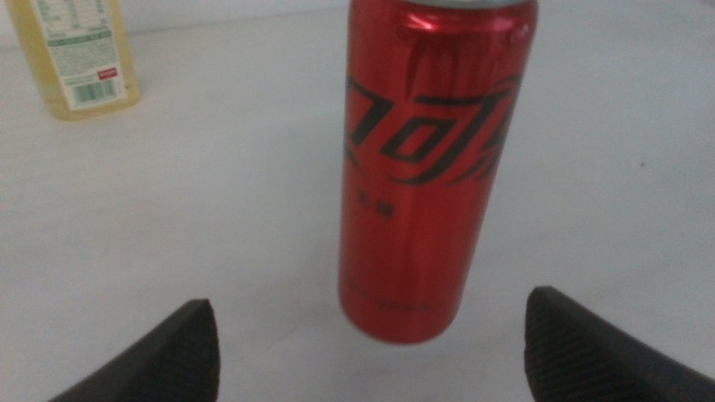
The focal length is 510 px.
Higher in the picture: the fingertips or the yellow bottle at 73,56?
the yellow bottle at 73,56
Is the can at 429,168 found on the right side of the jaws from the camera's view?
yes
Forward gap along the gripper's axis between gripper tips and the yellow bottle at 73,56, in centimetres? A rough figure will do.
24
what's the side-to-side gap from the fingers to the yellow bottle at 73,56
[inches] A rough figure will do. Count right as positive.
-7
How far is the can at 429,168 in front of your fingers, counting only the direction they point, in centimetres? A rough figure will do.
6
